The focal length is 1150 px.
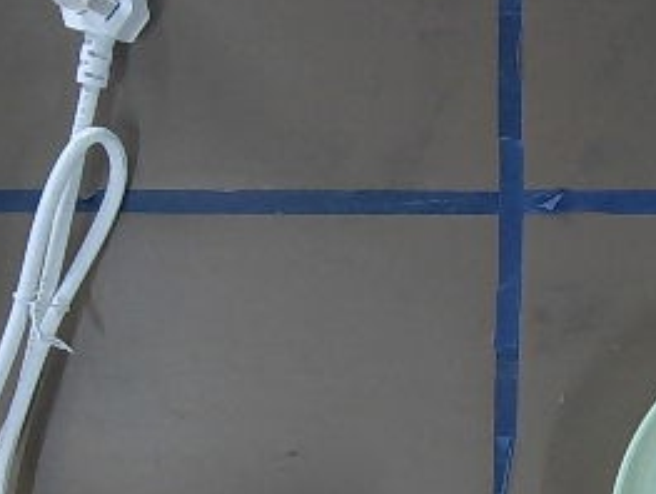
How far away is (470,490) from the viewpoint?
1.624 ft

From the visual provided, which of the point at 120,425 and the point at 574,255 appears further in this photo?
the point at 120,425

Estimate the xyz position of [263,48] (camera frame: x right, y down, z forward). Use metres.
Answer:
(-0.026, -0.081, 0.491)

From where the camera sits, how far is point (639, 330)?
48.0 centimetres

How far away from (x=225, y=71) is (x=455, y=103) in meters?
0.096

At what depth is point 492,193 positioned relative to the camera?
484 mm

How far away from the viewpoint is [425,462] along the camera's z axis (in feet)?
1.630

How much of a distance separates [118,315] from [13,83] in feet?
0.342

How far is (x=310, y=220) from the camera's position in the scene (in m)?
0.494

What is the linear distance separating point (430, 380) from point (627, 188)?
117 millimetres

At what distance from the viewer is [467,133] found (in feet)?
1.585

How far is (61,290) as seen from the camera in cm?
50.4

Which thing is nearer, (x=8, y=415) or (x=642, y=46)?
(x=642, y=46)

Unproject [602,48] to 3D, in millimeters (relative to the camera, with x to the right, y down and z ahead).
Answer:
(113, -82, 473)

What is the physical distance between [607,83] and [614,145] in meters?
0.026

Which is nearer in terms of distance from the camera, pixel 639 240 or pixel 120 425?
pixel 639 240

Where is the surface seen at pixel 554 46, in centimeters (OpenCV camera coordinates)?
(9.3, -8.3, 47.6)

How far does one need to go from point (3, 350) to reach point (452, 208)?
19.5 centimetres

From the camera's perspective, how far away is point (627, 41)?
0.472 meters

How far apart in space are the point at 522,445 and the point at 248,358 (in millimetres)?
125

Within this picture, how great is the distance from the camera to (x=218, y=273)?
0.502 meters
